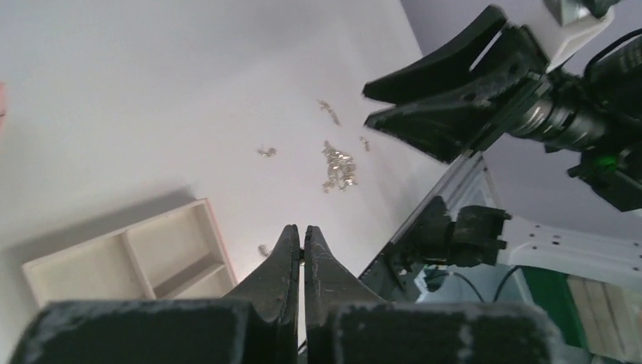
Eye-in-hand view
### When you look at this picture and think about how far things are from the camera, which would you say is nearer, the spot at pixel [36, 67] or the spot at pixel [352, 232]? Answer in a sentence.
The spot at pixel [36, 67] is nearer.

### How far off is the spot at pixel [23, 303] from the spot at pixel [352, 232]? Tell me briefly.
About 39.9 centimetres apart.

### If I'm looking through this camera, how far away is the spot at pixel [23, 303]? Tell me briefly.
About 29.8 centimetres.

### the depth at the spot at pixel [620, 234]? Answer in a sentence.
That's 75.0 centimetres.

### From the camera, how far is the spot at pixel [109, 111]? Tell me briefly.
Approximately 36.0 centimetres.

### As seen in the photo, which lies farther from the camera: the spot at pixel [527, 31] or the spot at pixel [191, 65]? Answer in a sentence.
The spot at pixel [191, 65] is further away.

### need distance the spot at pixel [36, 67] to the spot at pixel [191, 65]
Tell me briefly.
~14.9 centimetres

